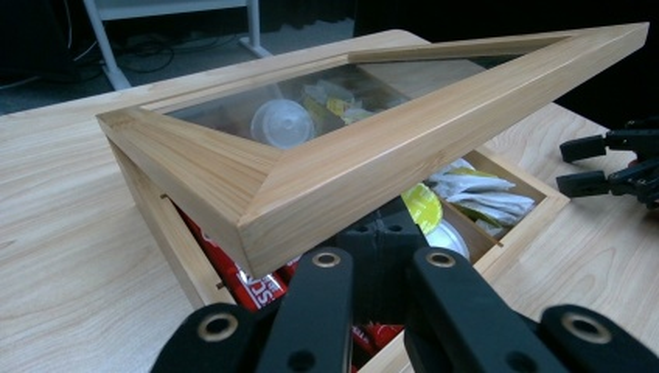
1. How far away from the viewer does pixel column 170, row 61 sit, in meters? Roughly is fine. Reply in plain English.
1.81 m from the camera.
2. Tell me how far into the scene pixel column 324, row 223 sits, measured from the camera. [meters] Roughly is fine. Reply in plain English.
Close to 0.08 m.
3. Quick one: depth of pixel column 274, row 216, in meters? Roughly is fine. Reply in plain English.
It's roughly 0.07 m from the lens.
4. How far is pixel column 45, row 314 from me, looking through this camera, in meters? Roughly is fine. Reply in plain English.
Pixel column 45, row 314 sits about 0.21 m away.
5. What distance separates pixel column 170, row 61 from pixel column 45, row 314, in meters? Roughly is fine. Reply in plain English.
Somewhere around 1.89 m.
